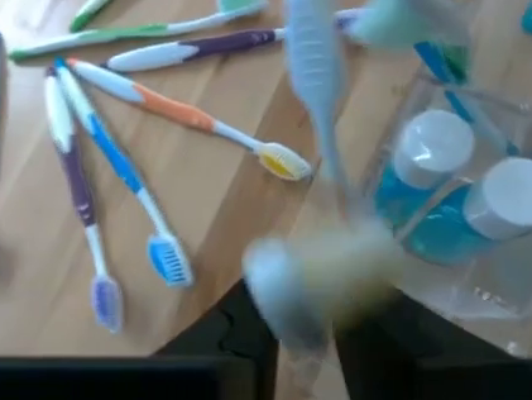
Q1. Figure out the three-component gripper-frame offset to the white-capped blue bottle seen at x=434, y=144.
[A] right by 55 millimetres / up by 24 millimetres / forward by 60 millimetres
[B] left by 55 millimetres / down by 24 millimetres / forward by 60 millimetres
[C] left by 55 millimetres / up by 24 millimetres / forward by 60 millimetres
[D] right by 55 millimetres / down by 24 millimetres / forward by 60 millimetres
A1. [A]

Q2. Is the handle seen at x=231, y=43 at a distance of less than 400 millimetres from the tips of the gripper fingers?
[A] Yes
[B] No
A2. [A]

